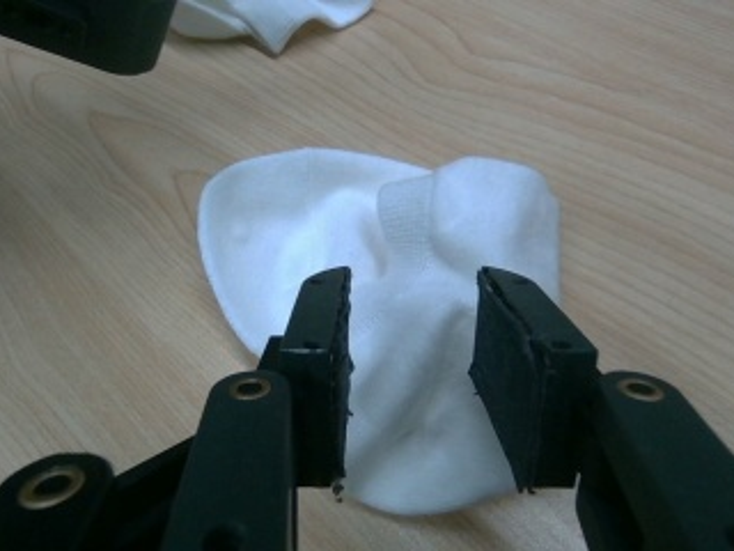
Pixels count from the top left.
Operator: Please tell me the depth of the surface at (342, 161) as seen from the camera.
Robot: Its depth is about 15.6 centimetres.
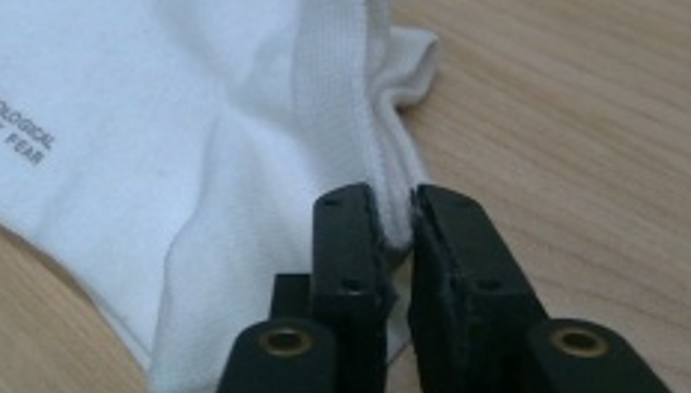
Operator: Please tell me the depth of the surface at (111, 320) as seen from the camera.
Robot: Its depth is about 11.2 centimetres.
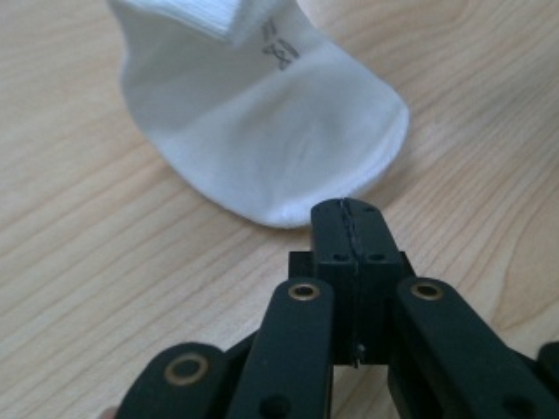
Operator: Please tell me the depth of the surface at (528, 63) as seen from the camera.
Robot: Its depth is about 15.0 centimetres.
